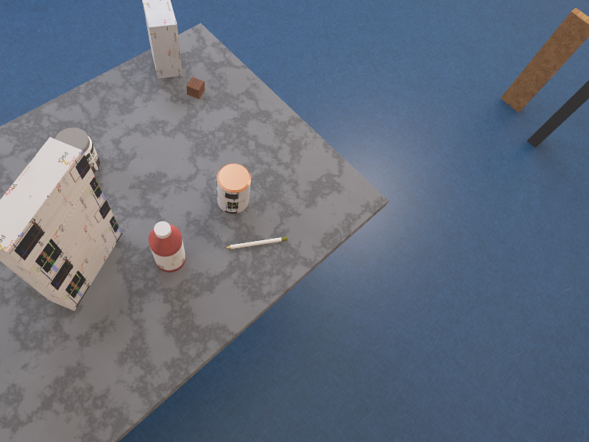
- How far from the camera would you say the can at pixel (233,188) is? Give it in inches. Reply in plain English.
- It's roughly 38.4 inches from the lens.
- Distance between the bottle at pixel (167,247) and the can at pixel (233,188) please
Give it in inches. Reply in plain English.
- It comes to 7.5 inches.
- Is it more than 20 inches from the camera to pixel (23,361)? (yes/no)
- yes
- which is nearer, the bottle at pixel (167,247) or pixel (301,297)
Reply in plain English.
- The bottle at pixel (167,247) sits closer.
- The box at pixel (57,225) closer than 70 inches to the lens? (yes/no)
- yes
